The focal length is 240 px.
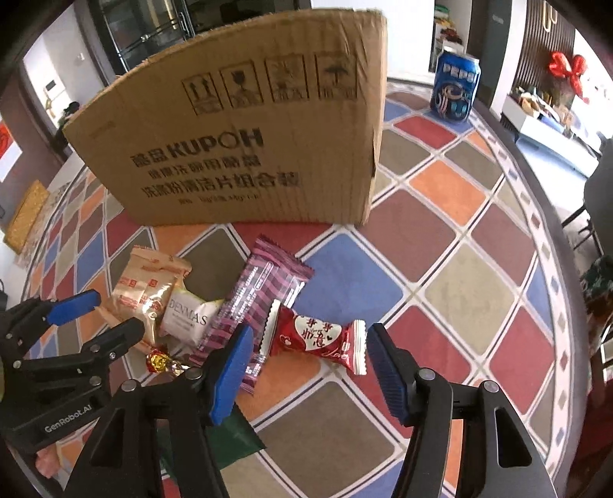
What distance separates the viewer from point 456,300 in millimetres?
147

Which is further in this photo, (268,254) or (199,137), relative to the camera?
(268,254)

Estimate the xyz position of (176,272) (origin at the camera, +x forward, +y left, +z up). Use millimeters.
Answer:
(168, 107, -7)

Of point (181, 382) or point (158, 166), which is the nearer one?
point (181, 382)

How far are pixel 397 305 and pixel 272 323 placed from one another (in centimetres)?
8.3

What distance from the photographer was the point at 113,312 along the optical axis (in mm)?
135

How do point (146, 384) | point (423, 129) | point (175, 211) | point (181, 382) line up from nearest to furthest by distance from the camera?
point (181, 382) < point (146, 384) < point (175, 211) < point (423, 129)

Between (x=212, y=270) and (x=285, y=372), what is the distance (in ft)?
0.322

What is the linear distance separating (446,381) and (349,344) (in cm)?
6.9

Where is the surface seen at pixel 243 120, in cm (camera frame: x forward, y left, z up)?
(10.0, 3.3, 7.2)

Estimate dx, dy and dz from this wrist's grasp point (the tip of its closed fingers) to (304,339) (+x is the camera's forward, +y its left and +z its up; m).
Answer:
(0.000, 0.004, -0.006)

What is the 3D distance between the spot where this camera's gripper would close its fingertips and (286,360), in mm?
33

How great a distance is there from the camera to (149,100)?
3.18 inches

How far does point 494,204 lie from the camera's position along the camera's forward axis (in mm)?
180

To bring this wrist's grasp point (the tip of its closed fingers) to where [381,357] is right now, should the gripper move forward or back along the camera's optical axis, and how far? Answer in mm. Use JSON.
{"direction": "back", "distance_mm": 36}

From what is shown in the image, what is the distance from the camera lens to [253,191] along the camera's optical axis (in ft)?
0.501

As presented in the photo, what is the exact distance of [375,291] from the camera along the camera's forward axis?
0.158 meters

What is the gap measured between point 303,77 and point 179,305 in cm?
14.8

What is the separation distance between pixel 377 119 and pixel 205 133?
9.1 cm

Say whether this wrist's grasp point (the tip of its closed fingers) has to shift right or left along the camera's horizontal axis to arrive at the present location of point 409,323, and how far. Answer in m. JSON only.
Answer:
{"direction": "right", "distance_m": 0.065}

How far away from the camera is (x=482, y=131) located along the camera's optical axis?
239 mm

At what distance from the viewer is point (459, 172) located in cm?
20.2

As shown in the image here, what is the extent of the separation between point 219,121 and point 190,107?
0.019 meters

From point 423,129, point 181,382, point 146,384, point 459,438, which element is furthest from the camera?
point 423,129

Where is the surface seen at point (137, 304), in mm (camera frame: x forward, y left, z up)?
(138, 126, -30)

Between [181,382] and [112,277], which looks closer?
[181,382]

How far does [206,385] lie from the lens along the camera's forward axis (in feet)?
0.230
